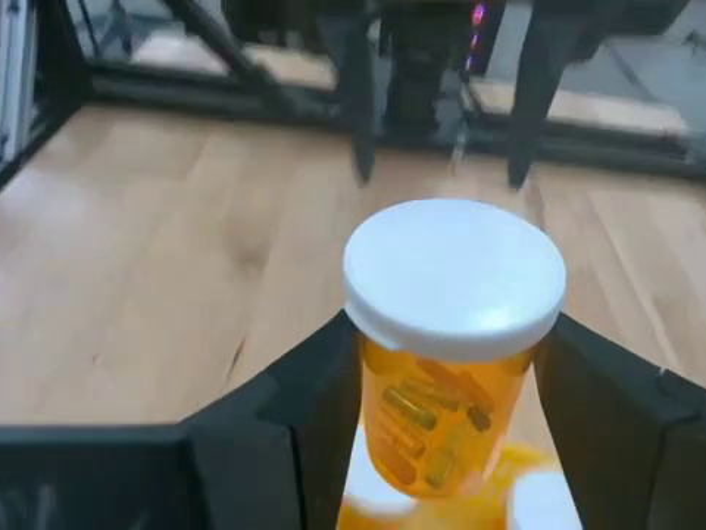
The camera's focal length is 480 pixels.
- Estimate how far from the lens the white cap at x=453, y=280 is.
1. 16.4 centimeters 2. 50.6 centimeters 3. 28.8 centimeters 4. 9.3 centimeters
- 4
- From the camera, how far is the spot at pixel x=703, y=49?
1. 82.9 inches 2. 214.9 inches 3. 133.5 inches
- 3
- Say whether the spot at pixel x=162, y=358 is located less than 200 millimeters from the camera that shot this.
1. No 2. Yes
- 1
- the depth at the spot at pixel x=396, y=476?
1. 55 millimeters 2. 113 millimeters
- 2
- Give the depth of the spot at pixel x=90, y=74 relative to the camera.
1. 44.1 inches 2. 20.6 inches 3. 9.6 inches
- 2
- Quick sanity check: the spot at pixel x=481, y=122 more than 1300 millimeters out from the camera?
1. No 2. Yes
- 1
